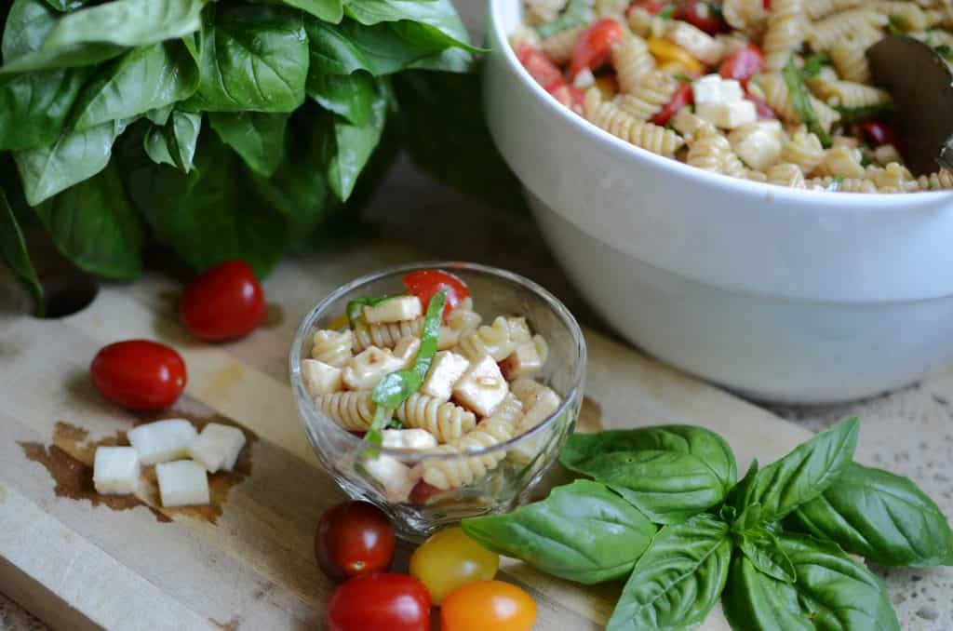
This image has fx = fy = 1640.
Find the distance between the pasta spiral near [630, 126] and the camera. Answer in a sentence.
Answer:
The z-distance from the camera to the pasta spiral near [630, 126] is 52.0 centimetres.
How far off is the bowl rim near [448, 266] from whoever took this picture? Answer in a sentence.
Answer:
The picture puts the bowl rim near [448, 266] at a depth of 54.1 centimetres.
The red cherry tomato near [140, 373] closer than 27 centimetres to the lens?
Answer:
No
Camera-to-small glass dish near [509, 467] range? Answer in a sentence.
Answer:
In camera coordinates, the small glass dish near [509, 467] has a depth of 48.3 centimetres.
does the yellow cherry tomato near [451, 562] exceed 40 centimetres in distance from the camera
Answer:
Yes
